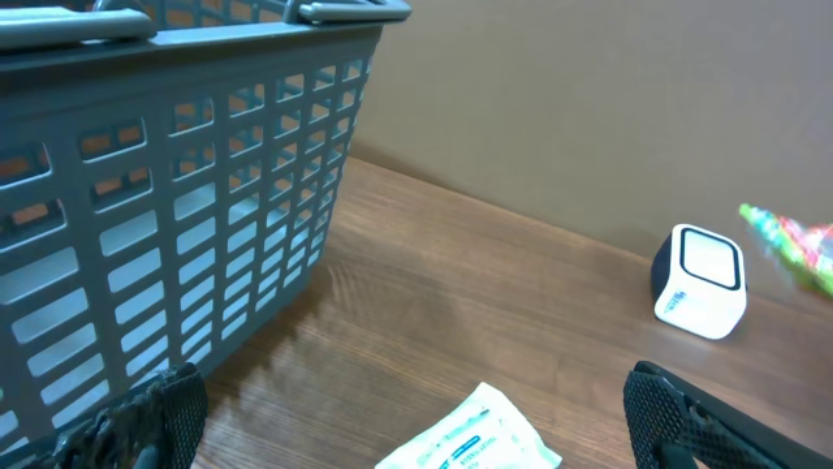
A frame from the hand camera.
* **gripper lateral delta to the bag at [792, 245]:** Right by 321 mm.
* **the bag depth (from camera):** 358 mm.
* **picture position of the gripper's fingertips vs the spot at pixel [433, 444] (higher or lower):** Higher.
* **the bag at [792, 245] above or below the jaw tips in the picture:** Above.
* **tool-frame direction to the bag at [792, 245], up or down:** Down.
